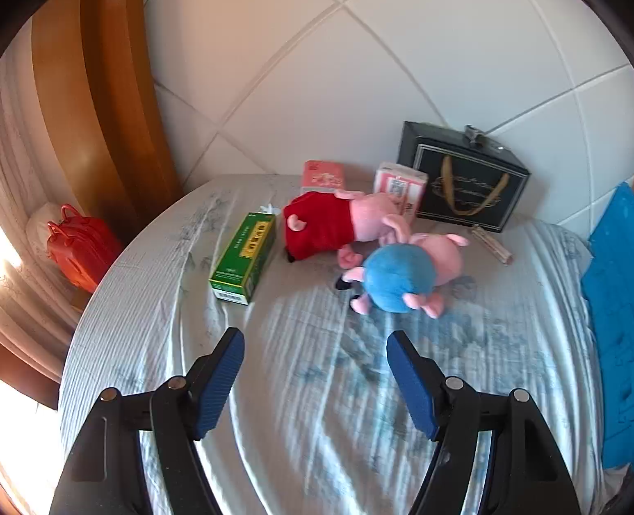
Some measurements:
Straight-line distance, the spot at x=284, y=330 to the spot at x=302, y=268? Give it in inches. They're about 4.4 in apart.
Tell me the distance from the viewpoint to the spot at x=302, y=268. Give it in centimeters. Roughly 41.1 cm from the viewpoint.
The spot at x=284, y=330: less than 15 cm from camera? no
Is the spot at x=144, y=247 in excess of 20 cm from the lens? yes
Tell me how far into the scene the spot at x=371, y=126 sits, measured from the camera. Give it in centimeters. The spot at x=371, y=126 sits about 49.6 cm away.
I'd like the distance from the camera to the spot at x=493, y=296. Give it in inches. Approximately 14.7 in.
